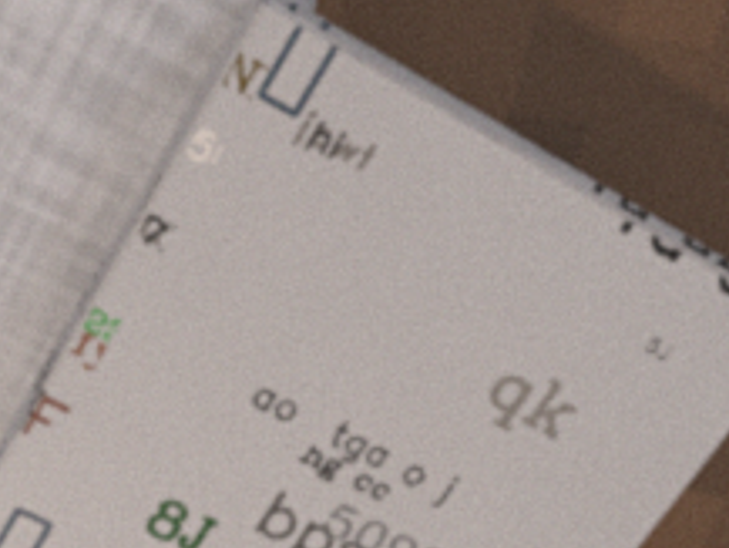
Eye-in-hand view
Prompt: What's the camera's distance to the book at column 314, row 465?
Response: 31.5 cm from the camera.

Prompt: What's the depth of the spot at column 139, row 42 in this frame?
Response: The depth is 30.4 cm.

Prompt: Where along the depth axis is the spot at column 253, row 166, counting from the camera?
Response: It's about 28.8 cm away.

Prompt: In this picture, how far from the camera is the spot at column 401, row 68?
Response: 31.0 cm.

